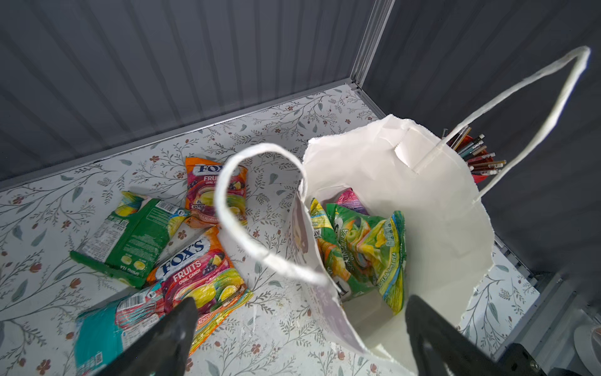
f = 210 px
Q: Pushed sideways the long way to the frame's border, which border does the small packet @ (199, 274) hit, left or right?
A: Right.
Q: Which way should the small packet @ (199, 274) slide to get closer to the centre of the photo, left or right?
A: Right.
